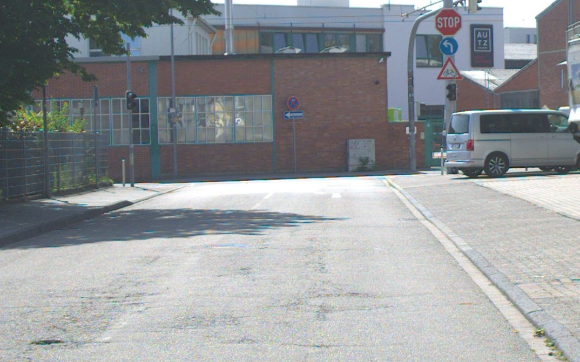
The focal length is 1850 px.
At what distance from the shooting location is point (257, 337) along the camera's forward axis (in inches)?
551

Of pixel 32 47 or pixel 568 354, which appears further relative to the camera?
pixel 32 47

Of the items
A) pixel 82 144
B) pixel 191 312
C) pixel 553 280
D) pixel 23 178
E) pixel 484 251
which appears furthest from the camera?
pixel 82 144

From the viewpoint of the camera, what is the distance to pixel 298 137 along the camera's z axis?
7871 centimetres

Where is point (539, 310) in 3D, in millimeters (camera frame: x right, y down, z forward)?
(2105, 1087, 15578)

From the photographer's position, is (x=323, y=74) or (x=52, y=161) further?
(x=323, y=74)

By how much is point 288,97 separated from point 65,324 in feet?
209

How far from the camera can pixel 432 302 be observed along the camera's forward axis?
1672cm

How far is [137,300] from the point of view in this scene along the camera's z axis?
56.1 ft

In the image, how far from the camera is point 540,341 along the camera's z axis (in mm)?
13779

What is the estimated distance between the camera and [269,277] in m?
19.5

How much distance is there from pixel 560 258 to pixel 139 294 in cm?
553

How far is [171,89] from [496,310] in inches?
2451

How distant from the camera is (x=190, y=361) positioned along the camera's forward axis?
12.5 m

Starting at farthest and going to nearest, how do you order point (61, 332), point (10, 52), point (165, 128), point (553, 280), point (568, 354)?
point (165, 128) → point (10, 52) → point (553, 280) → point (61, 332) → point (568, 354)

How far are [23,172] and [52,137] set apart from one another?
413 centimetres

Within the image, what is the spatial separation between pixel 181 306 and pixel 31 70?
2025 centimetres

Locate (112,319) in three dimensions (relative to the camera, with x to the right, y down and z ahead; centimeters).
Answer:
(-147, 114, 1541)

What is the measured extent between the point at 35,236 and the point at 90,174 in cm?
2093

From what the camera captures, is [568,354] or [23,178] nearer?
[568,354]

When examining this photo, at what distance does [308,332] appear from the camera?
565 inches

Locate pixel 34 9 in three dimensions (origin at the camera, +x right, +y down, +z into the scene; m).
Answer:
(-4.84, -3.23, 35.26)

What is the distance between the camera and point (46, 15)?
3532cm
